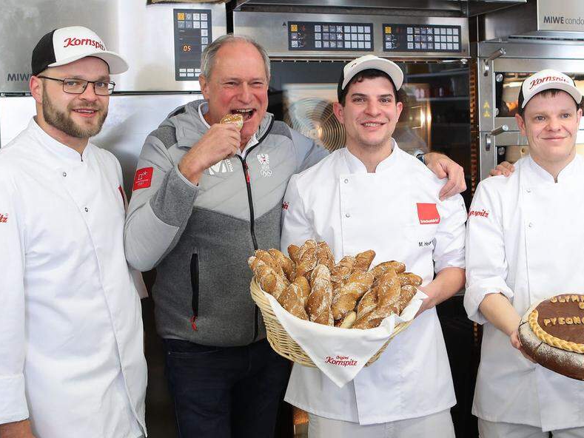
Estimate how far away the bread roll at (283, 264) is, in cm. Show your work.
Endpoints: (271, 248), (293, 278)
Actual size ≈ 10.0 cm
Apparent size = √((293 - 271)² + (278 - 248)²) = 37 px
Focal length ≈ 780 px
Depth = focal length · actual size / apparent size = 780 · 10.0 / 37 = 210.8 cm
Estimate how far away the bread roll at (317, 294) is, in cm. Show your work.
Endpoints: (319, 264), (319, 323)
Actual size ≈ 15.0 cm
Apparent size = 323 - 264 = 59 px
Depth = focal length · actual size / apparent size = 780 · 15.0 / 59 = 198.3 cm
